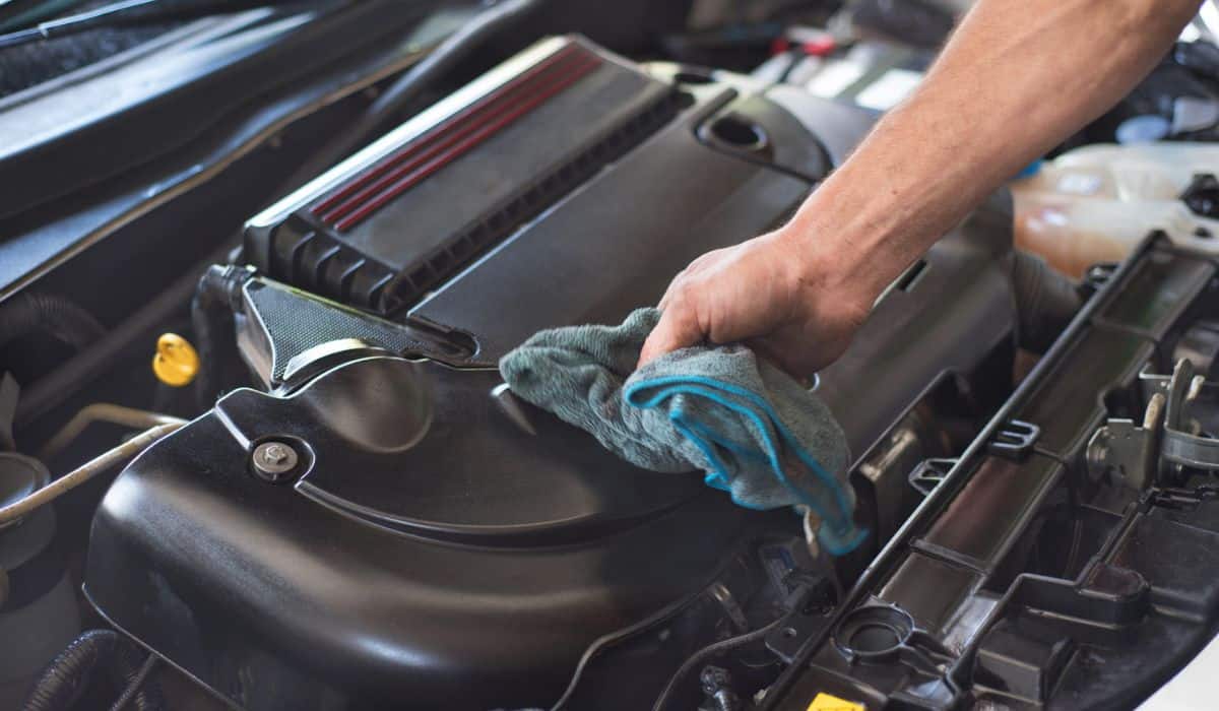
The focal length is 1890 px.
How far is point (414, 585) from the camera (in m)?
0.998
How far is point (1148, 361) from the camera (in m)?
1.194
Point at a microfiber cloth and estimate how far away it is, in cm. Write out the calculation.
Position in the image: (694, 414)
Endpoints: (522, 345), (851, 492)
Apparent size = sqrt((851 - 522)^2 + (492 - 345)^2) = 360 px
Actual size: about 19.1 cm
Depth = focal length * actual size / apparent size = 1890 * 19.1 / 360 = 100.3 cm
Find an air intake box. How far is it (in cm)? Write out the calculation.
Position in the image: (457, 175)
Endpoints: (270, 273), (647, 76)
Apparent size = sqrt((647 - 270)^2 + (273 - 76)^2) = 425 px
Actual size: about 27.9 cm
Depth = focal length * actual size / apparent size = 1890 * 27.9 / 425 = 124.1 cm
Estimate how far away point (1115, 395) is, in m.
1.167
